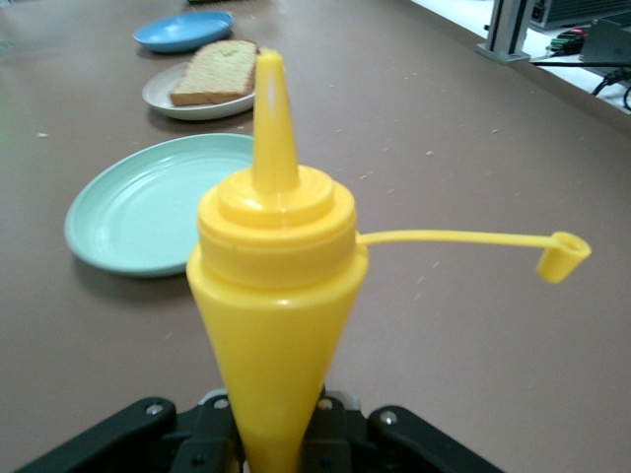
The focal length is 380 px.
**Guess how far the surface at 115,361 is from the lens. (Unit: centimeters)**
around 25.5 centimeters

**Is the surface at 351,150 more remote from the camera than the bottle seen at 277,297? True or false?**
true

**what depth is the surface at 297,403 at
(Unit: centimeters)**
around 9.7 centimeters

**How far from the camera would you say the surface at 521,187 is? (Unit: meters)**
around 0.343 meters

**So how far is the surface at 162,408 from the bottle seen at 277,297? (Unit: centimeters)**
around 6.0 centimeters

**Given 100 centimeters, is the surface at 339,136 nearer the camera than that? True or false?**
true

